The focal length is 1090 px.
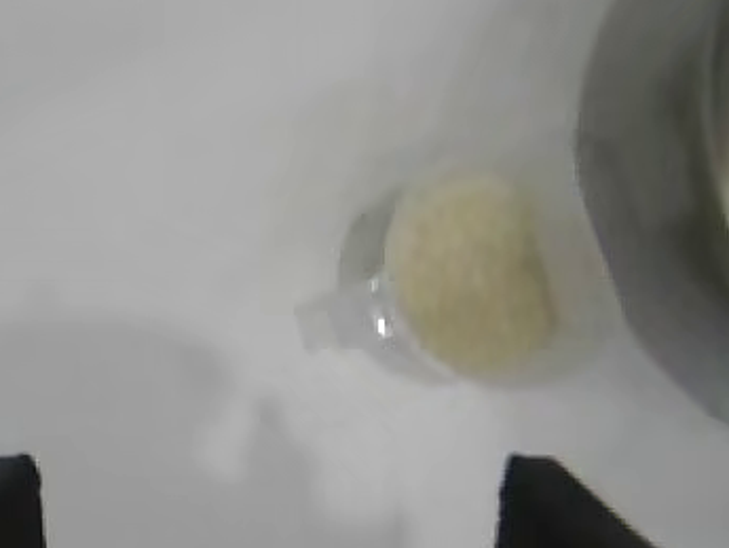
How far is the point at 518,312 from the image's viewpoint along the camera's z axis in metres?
0.377

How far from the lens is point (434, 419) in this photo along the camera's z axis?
38.6 centimetres

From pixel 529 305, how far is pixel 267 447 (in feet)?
0.337

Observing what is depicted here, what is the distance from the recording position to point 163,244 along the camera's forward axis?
0.386m

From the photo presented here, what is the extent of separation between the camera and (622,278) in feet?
1.313

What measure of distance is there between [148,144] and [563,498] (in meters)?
0.304

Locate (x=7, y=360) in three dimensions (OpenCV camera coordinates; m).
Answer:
(-0.125, 0.030, 0.375)

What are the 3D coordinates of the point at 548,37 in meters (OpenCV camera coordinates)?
(0.067, -0.087, 0.410)

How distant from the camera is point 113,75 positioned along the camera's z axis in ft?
1.286

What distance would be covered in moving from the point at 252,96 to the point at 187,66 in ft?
0.086

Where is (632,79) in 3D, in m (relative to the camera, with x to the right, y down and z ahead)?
(0.097, -0.071, 0.411)

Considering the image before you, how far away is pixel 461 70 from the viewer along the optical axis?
40.5 centimetres

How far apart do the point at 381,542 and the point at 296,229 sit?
114 millimetres

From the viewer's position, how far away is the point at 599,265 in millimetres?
400

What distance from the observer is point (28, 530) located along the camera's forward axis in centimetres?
11.1

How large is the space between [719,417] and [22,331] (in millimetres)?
247

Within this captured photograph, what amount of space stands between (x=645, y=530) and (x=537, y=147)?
140mm

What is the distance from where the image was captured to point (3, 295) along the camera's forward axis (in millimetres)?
378
